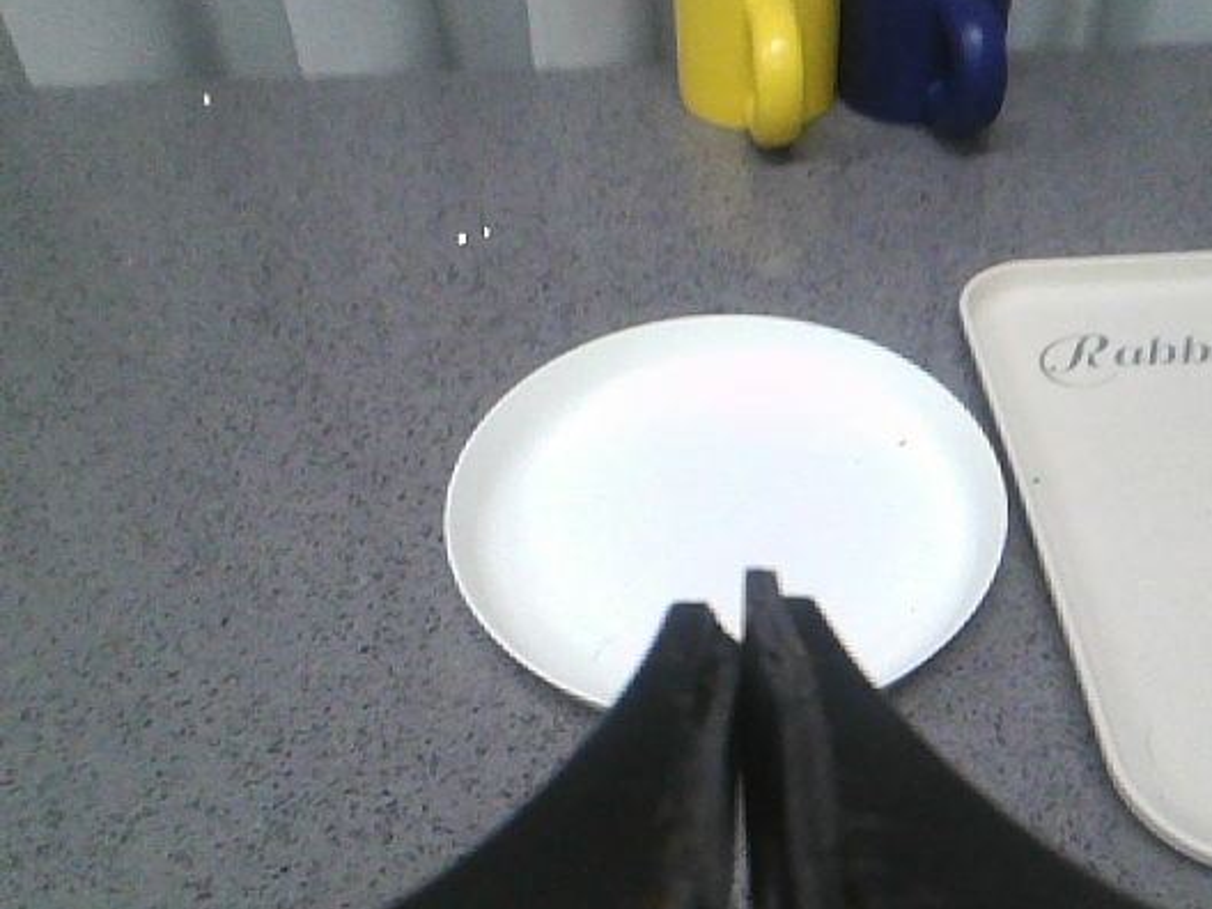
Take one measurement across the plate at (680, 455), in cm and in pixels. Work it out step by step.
Physical span: about 18.4 cm
Opposite edges: (447, 524), (1001, 486)
Apparent span = sqrt((1001 - 447)^2 + (524 - 486)^2) = 555 px
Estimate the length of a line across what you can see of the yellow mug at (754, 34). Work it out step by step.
Physical span: about 8.4 cm
Opposite edges: (676, 34), (836, 34)
Apparent span = 836 - 676 = 160 px
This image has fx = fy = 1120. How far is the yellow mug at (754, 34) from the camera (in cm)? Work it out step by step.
Distance from the camera = focal length * physical span / apparent span = 1120 * 8.4 / 160 = 58.8 cm
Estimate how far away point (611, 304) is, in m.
0.49
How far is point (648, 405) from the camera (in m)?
0.43
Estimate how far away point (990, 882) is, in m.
0.07
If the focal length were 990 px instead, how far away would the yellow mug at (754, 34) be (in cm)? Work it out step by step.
Distance from the camera = focal length * physical span / apparent span = 990 * 8.4 / 160 = 52.0 cm
